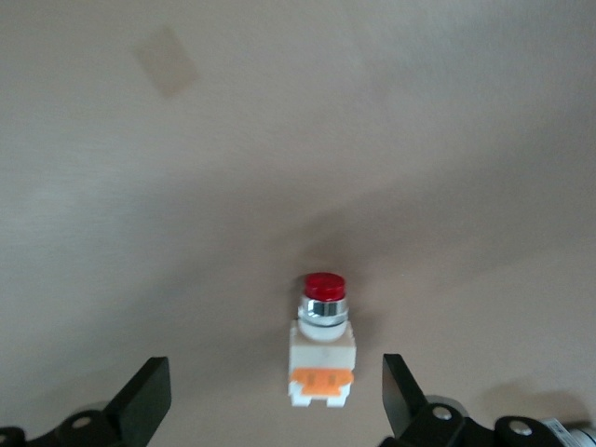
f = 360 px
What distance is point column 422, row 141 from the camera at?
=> It's about 197 millimetres away.
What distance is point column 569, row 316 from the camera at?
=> It's about 230 millimetres away.
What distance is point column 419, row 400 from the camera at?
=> It's about 115 millimetres away.
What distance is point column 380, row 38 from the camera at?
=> It's about 182 millimetres away.
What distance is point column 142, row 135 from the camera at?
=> It's about 194 millimetres away.
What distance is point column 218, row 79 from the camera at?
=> It's about 187 millimetres away.
